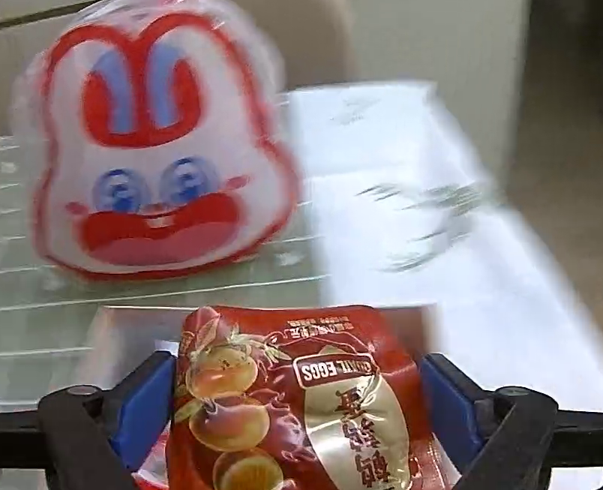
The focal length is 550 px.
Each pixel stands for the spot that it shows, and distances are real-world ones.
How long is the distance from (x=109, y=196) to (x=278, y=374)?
0.287 metres

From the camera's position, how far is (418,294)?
0.402m

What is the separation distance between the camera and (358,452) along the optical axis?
0.112m

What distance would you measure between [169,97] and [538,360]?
0.298 m

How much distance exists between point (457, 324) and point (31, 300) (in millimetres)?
333

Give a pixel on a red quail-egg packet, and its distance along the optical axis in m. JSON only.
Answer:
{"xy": [298, 421], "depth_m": 0.114}

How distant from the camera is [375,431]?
0.115m

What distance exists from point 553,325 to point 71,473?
355mm

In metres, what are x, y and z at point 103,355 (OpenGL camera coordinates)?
(-0.118, -0.066, -0.315)

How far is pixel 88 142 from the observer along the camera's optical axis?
1.153 feet

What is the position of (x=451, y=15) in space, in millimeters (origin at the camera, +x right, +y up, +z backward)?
(361, 549, -1230)

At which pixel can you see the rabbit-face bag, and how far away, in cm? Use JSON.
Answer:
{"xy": [162, 151], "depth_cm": 36.7}

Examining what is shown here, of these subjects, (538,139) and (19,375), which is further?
(538,139)

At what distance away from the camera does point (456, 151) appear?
520 millimetres

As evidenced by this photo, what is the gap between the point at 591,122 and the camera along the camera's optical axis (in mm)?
2030

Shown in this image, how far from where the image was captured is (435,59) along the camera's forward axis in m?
1.299

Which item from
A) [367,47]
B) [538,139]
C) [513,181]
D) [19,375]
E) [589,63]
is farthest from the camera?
[589,63]

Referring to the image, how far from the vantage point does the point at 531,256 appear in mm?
406

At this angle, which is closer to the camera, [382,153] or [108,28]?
[108,28]
